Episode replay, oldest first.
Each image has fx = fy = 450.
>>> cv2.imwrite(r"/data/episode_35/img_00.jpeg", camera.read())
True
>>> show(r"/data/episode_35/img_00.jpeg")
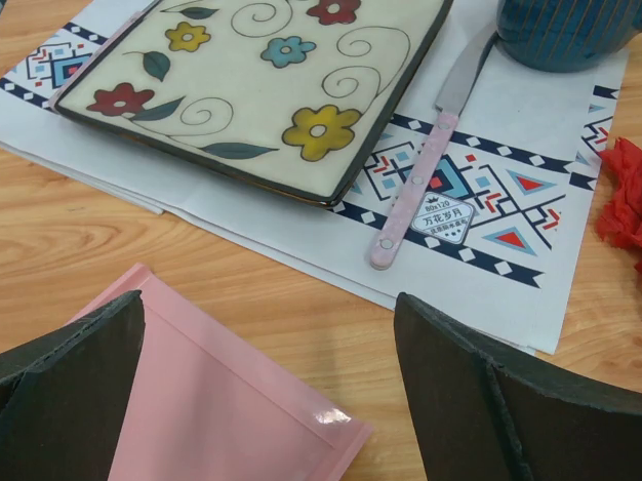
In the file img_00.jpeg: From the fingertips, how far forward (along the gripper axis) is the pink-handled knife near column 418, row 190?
9.8 centimetres
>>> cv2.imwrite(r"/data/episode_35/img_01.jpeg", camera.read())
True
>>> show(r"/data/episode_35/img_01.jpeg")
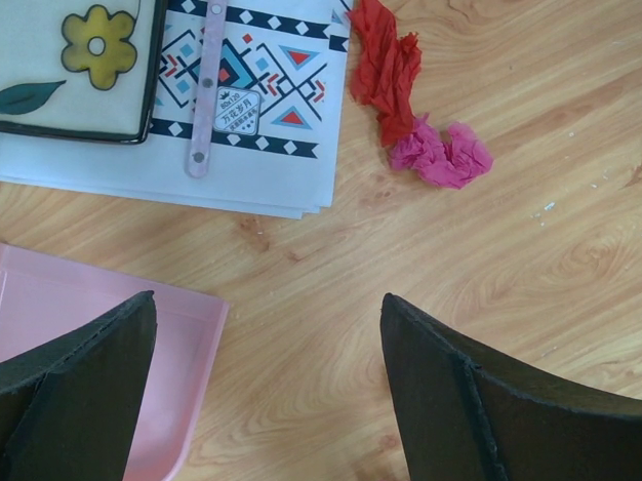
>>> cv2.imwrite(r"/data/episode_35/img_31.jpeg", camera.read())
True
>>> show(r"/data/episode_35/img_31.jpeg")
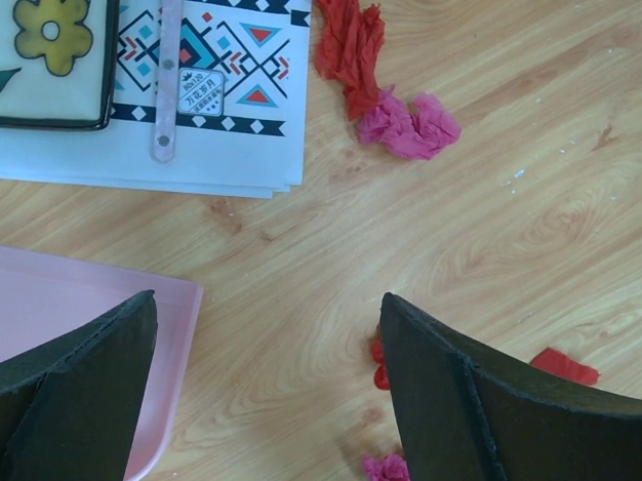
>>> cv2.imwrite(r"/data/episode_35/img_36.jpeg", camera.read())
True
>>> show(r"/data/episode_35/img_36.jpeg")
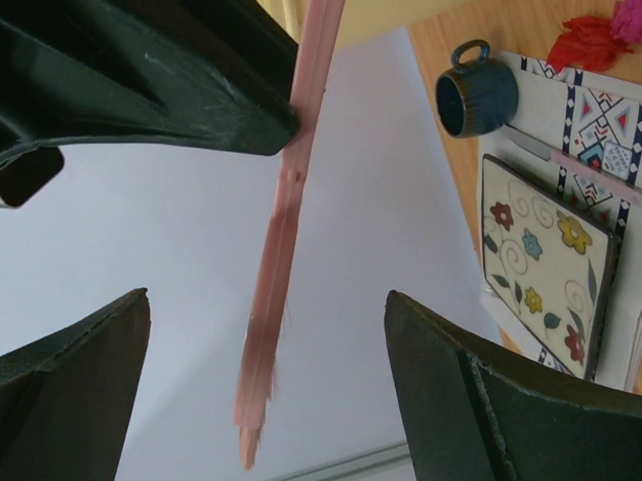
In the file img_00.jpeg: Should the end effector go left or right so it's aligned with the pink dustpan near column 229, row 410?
left
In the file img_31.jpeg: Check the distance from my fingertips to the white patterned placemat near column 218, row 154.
15.3 centimetres
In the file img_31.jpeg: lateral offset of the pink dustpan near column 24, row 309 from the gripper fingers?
left 14.7 centimetres
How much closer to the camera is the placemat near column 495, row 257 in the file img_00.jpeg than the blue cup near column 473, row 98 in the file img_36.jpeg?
24.8 centimetres
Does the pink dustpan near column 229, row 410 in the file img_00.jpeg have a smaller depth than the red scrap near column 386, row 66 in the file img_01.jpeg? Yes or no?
yes
